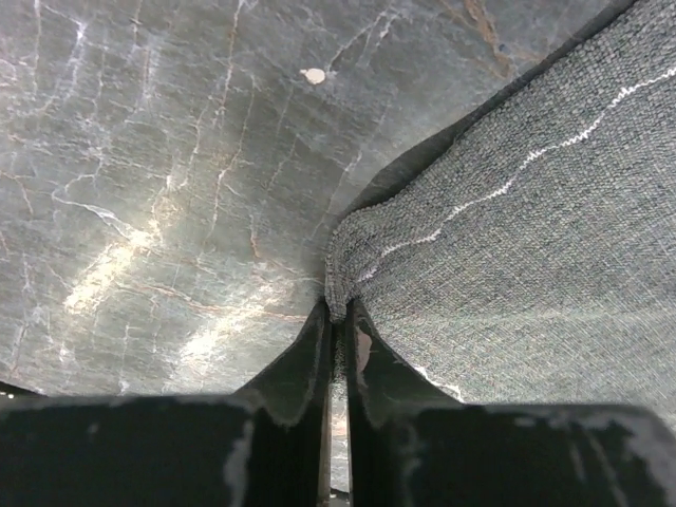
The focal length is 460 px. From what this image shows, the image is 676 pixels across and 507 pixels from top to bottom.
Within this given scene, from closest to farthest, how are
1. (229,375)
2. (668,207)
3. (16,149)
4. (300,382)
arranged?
(300,382) < (16,149) < (668,207) < (229,375)

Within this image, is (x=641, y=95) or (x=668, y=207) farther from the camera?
(x=668, y=207)

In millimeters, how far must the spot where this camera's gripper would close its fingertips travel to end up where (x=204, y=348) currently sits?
49

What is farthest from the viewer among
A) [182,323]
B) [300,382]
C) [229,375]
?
[229,375]

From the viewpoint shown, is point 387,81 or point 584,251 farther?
point 584,251

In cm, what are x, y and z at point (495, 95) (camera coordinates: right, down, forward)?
(3.5, -3.5, 10.2)

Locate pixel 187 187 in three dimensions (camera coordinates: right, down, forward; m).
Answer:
(-0.037, -0.016, 0.113)

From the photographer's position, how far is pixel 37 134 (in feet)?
0.330

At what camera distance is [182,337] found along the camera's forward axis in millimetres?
154

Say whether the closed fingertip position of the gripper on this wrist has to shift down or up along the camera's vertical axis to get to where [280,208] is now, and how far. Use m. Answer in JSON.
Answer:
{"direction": "up", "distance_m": 0.031}

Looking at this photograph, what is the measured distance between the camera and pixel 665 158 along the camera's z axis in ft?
0.380

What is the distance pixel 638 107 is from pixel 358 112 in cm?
6.6

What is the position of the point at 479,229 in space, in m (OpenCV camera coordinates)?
(0.040, -0.007, 0.129)

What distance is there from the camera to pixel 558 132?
4.27 inches

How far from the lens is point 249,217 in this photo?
0.121 m

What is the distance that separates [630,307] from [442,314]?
69 millimetres

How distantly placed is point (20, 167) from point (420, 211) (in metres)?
0.098

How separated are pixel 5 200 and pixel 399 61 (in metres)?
0.100

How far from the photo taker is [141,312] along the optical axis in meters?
0.144

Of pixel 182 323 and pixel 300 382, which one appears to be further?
pixel 182 323

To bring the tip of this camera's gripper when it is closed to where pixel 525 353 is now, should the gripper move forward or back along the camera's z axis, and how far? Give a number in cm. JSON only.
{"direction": "forward", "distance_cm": 2.7}

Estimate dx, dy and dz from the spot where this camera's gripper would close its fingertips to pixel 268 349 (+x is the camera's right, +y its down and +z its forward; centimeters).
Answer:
(-2.5, 1.5, 1.3)

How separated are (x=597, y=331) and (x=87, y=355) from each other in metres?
0.184

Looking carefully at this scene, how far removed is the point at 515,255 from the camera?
0.137m

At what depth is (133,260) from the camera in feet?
0.422

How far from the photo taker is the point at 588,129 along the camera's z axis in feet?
0.356

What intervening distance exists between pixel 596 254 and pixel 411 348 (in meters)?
0.069
